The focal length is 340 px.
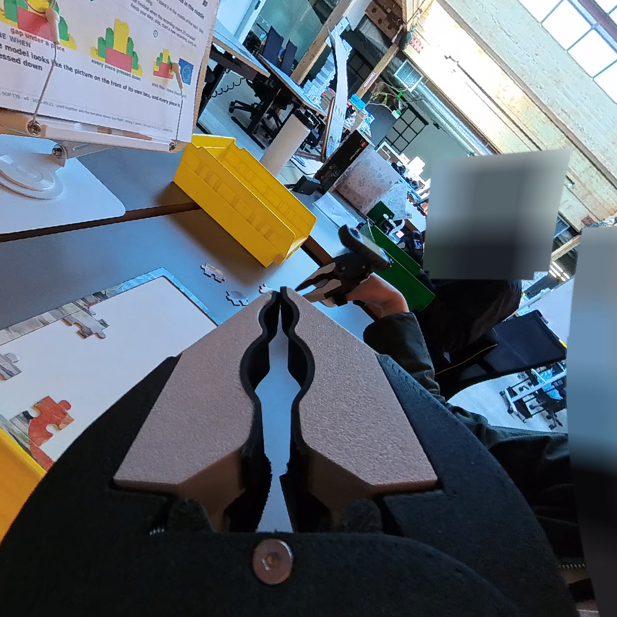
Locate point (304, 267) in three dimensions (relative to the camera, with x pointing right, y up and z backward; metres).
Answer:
(-0.013, 0.104, -0.886)

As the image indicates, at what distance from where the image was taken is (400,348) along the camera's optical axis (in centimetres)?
60.7

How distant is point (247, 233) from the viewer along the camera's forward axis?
27.80 inches

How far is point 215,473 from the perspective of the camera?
0.064m

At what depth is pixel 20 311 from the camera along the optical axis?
31.4 centimetres

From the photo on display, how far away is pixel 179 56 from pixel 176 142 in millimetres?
97

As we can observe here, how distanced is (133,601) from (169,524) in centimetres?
1.3

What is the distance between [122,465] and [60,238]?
0.451 meters

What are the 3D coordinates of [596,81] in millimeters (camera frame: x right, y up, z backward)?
(3986, 3161, -5246)

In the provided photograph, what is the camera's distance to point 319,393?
3.28 inches

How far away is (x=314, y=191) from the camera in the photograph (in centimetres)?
141.6

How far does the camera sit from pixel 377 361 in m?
0.095

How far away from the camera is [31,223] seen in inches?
15.20

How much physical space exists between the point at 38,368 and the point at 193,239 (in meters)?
0.369

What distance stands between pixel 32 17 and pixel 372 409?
397 mm

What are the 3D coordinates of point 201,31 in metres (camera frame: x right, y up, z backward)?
(-0.138, 0.353, -0.442)

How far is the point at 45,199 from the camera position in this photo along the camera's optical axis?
16.62 inches
